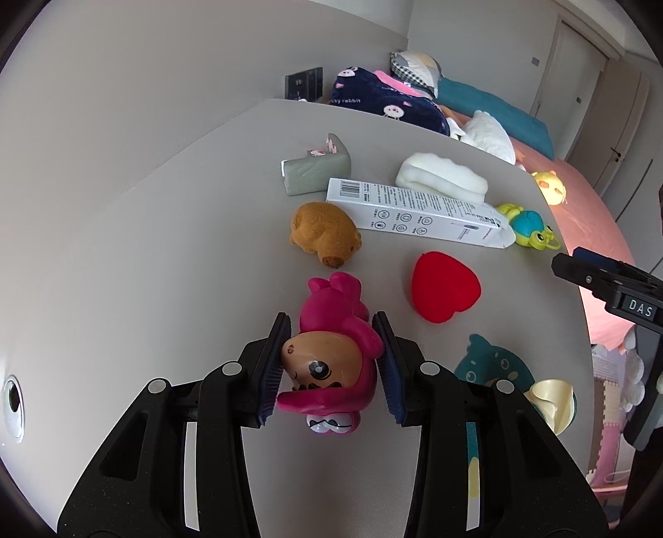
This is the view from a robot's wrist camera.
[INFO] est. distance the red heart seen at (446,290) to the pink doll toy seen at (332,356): 9 centimeters
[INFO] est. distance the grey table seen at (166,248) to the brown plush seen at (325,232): 12 centimeters
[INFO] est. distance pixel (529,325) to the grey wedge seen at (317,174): 21 centimeters
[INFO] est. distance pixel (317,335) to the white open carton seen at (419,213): 13 centimeters
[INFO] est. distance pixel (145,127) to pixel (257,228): 19 centimeters
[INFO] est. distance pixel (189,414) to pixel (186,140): 32 centimeters
